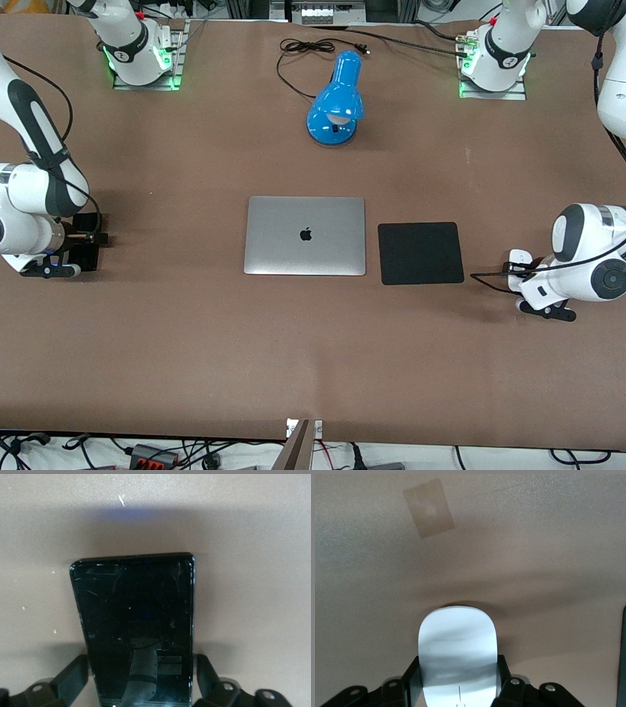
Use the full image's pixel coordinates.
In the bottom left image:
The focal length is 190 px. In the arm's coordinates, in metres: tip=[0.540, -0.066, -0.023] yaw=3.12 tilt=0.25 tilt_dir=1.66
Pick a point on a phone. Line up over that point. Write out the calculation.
Phone: pixel (136, 629)
Where the gripper would land: (144, 659)
Offset right in the image ≈ -0.003 m
Offset up in the image ≈ 0.050 m
Image right, in the arm's axes = (cos(yaw), sin(yaw)) = (cos(3.12), sin(3.12)) = (-1.000, 0.022)
Image up, in the arm's axes = (-sin(yaw), cos(yaw)) = (-0.022, -1.000)
Move = offset right × image right + offset up × image up = -0.003 × (-1.000, 0.022) + 0.050 × (-0.022, -1.000) = (0.002, -0.050) m
Goal = tip + move = (0.540, -0.066) + (0.002, -0.050) = (0.542, -0.116) m
Length of the move = √(0.002² + (-0.050)²) = 0.050 m
Lined up before the move (within 0.02 m)? 0.050 ≥ 0.02, so no
